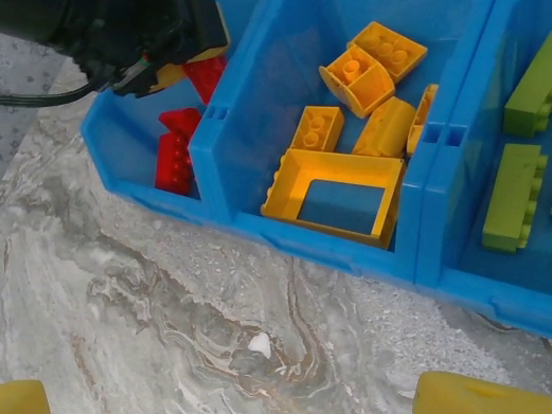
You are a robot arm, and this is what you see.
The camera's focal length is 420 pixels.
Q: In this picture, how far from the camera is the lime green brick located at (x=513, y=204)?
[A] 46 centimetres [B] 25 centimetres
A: B
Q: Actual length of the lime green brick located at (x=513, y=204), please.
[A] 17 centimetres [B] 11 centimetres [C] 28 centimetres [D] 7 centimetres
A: D
